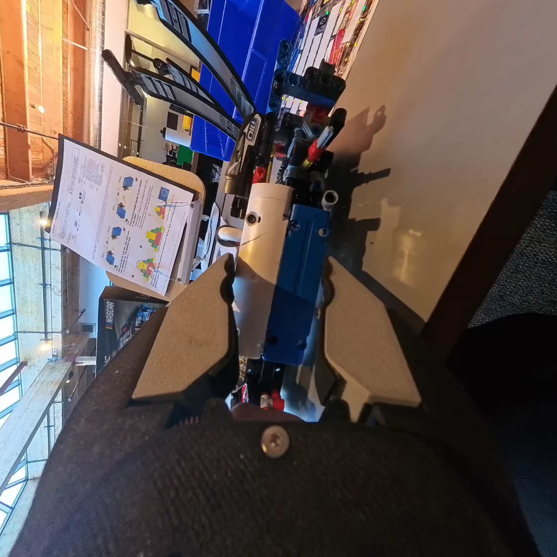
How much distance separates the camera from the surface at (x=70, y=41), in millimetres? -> approx. 4686 millimetres
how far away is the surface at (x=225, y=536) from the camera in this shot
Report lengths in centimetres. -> approx. 3.8 centimetres
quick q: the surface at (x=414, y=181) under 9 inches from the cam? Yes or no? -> yes
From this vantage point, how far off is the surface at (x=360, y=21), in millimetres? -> approx. 178 millimetres
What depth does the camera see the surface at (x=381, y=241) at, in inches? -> approx. 5.2 inches
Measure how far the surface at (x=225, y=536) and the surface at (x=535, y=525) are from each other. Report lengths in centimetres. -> approx. 20.8 centimetres
